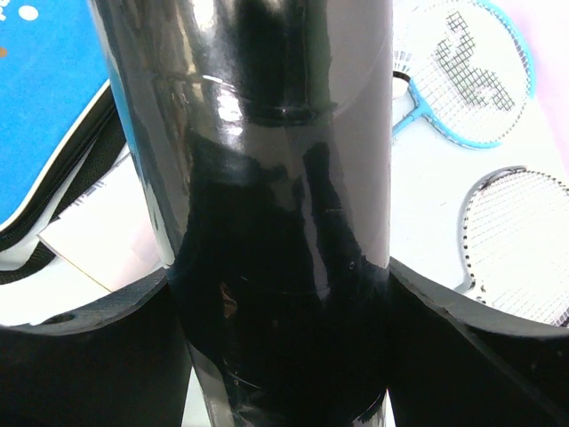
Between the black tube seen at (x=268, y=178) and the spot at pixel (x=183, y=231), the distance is 2.3 centimeters.
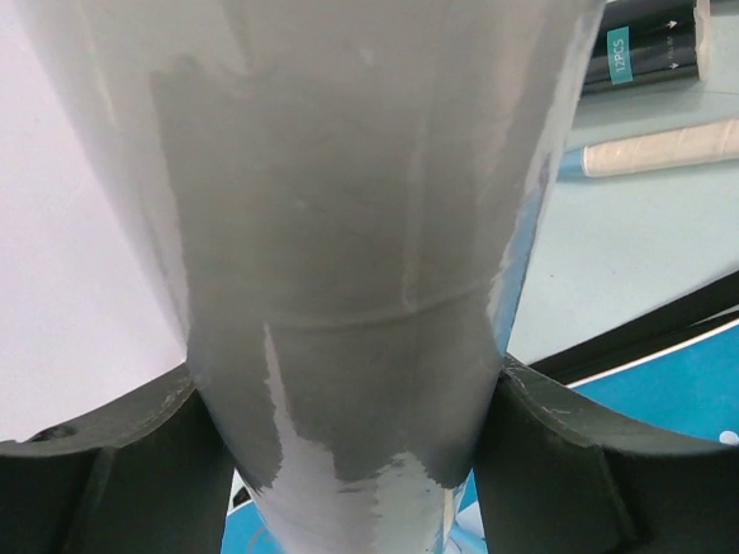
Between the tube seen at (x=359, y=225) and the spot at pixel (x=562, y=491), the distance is 5.1 centimeters.
